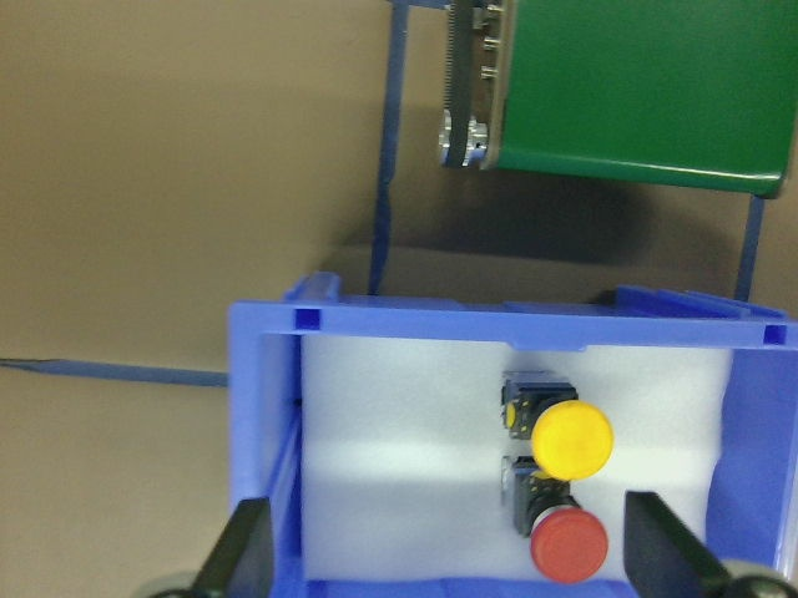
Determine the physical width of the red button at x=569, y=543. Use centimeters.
Looks like 3.7 centimeters.
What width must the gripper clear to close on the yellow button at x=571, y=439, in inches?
roughly 1.5 inches
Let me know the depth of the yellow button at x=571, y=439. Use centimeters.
The depth is 26.8 centimeters.
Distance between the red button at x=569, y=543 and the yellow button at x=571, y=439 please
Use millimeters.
About 52 millimeters.
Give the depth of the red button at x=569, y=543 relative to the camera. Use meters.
About 0.274 meters from the camera.
